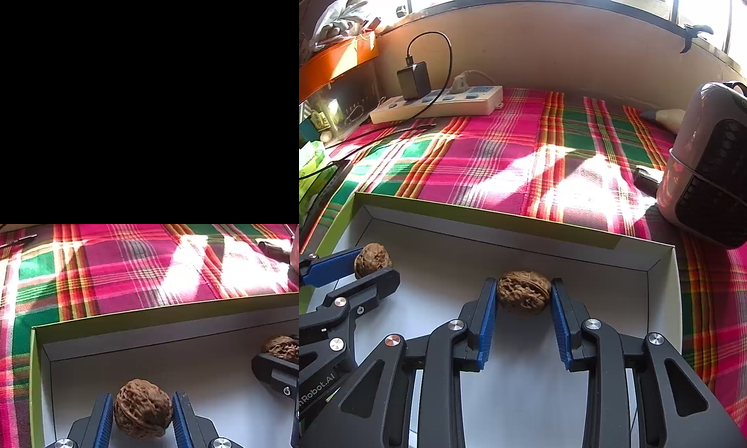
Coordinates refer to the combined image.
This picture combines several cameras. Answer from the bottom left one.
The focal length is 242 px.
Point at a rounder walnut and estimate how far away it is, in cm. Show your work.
Location: (142, 408)
Endpoints: (116, 395), (168, 425)
Size in pixels = √((168 - 116)² + (425 - 395)²) = 60 px
Actual size ≈ 2.8 cm
Depth = focal length · actual size / size in pixels = 242 · 2.8 / 60 = 11.3 cm
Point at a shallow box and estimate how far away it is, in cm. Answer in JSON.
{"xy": [181, 327], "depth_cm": 15.1}
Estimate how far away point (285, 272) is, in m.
0.230
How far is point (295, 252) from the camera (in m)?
0.215
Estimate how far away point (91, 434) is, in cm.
8.5
